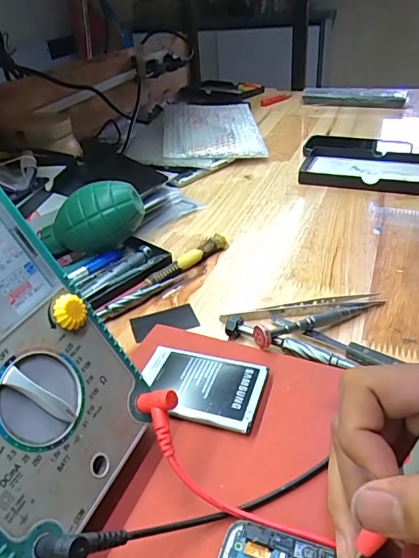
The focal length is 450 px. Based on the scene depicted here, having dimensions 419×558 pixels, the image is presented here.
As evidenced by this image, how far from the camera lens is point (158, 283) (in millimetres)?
391

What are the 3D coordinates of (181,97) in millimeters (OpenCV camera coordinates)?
(-65, -423, 1036)

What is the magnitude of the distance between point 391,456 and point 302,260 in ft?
0.87

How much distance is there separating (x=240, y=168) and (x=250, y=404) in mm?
432

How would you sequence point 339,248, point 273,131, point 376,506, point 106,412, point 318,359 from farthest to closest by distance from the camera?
point 273,131
point 339,248
point 318,359
point 106,412
point 376,506

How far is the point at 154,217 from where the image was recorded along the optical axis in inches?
19.12

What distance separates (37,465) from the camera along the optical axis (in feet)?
0.62

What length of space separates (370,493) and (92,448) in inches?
4.91

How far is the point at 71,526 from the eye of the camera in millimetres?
194

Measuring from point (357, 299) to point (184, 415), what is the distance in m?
0.18

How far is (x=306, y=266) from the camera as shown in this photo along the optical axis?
0.41m

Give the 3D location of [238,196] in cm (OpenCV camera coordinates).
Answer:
(3.6, -10.2, 55.5)

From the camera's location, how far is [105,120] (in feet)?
2.64

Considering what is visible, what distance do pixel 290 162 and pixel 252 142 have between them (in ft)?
0.21

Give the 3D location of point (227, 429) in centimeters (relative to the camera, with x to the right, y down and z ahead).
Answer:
(1.0, 8.6, 25.6)

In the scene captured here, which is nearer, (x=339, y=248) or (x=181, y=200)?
(x=339, y=248)

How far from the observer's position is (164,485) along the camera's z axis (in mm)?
231

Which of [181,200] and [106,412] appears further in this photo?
[181,200]

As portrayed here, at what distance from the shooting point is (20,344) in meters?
0.20

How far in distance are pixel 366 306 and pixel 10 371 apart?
0.27m

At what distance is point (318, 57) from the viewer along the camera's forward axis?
2179 mm

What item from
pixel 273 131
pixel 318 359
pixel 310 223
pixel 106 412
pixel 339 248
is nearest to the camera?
pixel 106 412

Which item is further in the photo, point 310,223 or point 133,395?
point 310,223
